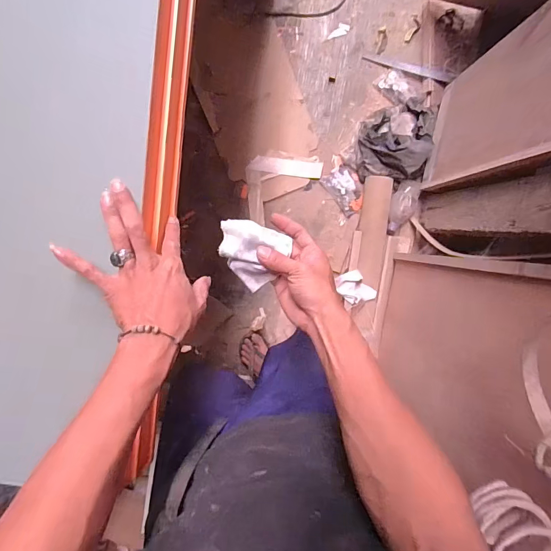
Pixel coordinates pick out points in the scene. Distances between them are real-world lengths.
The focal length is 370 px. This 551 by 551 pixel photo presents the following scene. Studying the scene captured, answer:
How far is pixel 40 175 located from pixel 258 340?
2.717 feet

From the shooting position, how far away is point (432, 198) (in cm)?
121.6

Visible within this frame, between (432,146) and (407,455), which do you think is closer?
(407,455)

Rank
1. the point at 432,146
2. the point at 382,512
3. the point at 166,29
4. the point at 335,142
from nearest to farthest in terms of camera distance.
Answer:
the point at 382,512 → the point at 166,29 → the point at 432,146 → the point at 335,142

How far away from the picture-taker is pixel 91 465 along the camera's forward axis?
30.6 cm

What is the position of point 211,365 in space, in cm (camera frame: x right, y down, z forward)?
(-23.5, 33.3, 136.4)

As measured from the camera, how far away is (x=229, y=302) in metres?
1.353

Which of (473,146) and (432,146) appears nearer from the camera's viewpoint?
(473,146)

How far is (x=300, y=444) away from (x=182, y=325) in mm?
243

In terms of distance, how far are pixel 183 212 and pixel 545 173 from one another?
1007 millimetres

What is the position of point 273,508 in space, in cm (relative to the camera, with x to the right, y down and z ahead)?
(-0.2, 22.0, 34.8)

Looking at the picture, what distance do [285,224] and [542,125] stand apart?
57.0 cm

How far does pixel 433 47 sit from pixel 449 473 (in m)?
1.324

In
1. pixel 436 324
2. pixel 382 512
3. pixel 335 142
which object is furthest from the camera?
pixel 335 142

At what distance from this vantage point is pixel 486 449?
626 mm

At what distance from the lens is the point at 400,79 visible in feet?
3.969

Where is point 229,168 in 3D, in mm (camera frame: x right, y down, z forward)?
(-161, -375, 1293)

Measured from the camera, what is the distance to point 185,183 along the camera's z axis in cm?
125.7

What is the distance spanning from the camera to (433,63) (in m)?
1.211

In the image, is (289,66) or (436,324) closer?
(436,324)

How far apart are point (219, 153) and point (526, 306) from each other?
1015 millimetres

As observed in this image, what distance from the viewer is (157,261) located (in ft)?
1.369

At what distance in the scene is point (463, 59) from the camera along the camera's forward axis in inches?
47.78
